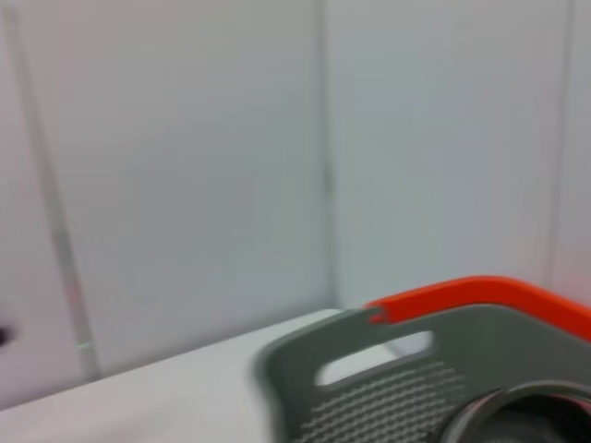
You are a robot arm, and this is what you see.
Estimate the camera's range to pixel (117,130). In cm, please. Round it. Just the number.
72

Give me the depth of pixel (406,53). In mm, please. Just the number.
625

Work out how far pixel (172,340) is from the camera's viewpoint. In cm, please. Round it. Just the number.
84

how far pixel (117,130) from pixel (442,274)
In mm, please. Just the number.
442

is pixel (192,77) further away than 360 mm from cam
Yes

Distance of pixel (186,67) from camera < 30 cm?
No

